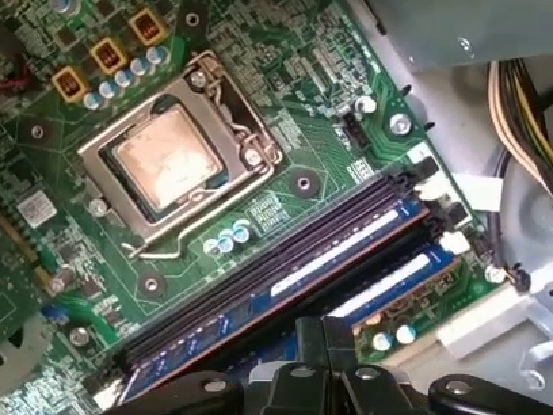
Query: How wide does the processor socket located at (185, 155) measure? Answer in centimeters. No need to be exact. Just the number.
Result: 7
